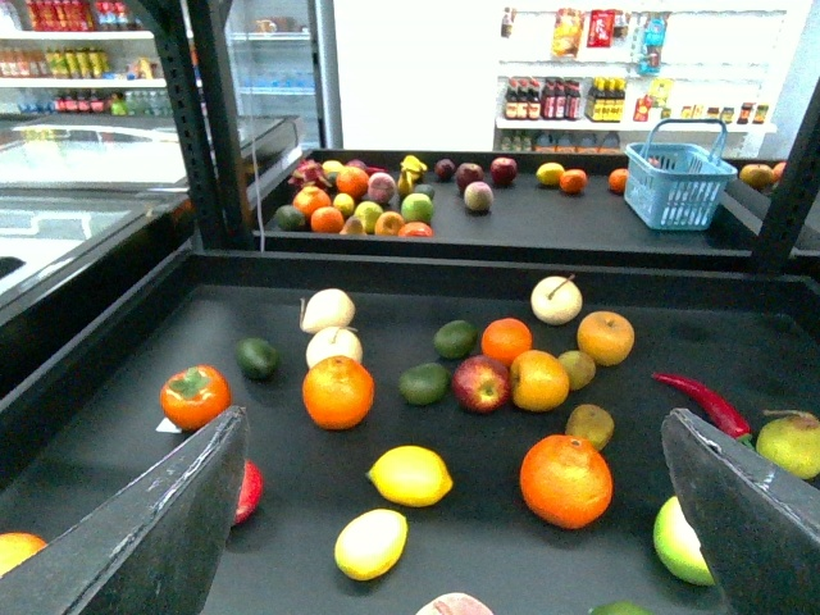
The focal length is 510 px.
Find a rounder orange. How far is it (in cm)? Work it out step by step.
Pixel: (564, 481)
Endpoints: (534, 513), (596, 451)
Size in pixels = √((596 − 534)² + (513 − 451)²) = 88 px
Actual size ≈ 9.7 cm
Depth = focal length × actual size / size in pixels = 510 × 9.7 / 88 = 56.2 cm
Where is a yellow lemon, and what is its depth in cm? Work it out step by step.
Pixel: (410, 475)
Endpoints: (390, 448), (431, 506)
Size in pixels = √((431 − 390)² + (506 − 448)²) = 71 px
Actual size ≈ 8.0 cm
Depth = focal length × actual size / size in pixels = 510 × 8.0 / 71 = 57.5 cm
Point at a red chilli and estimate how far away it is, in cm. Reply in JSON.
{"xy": [704, 404], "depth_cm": 71.0}
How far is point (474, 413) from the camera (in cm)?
72.0
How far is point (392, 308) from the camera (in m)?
0.97
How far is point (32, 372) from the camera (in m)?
0.73
